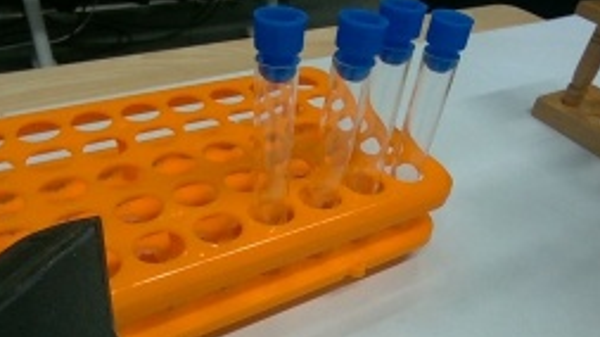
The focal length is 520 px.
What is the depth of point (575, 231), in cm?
29.1
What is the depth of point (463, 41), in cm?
19.1
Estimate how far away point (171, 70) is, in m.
0.426
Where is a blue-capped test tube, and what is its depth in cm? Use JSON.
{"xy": [281, 22], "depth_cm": 15.3}
